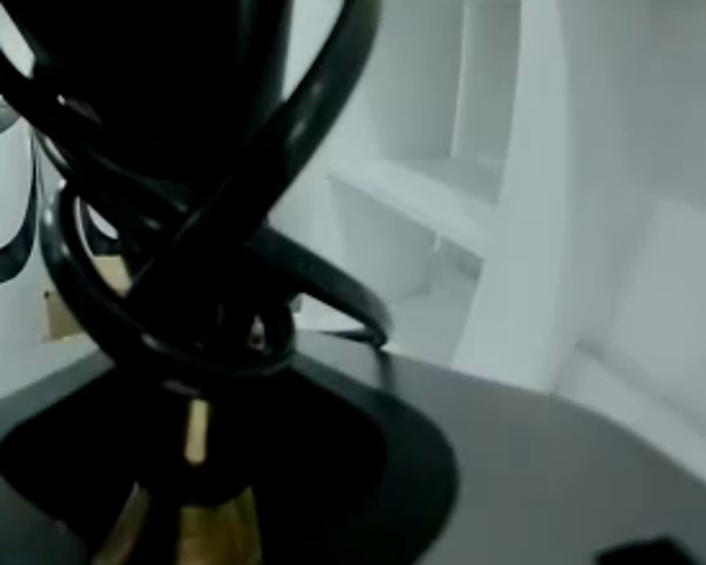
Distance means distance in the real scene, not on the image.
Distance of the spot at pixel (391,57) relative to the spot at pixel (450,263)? 34.8 centimetres
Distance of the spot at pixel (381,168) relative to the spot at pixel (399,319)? 25.7 centimetres
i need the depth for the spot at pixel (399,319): 66.3 centimetres
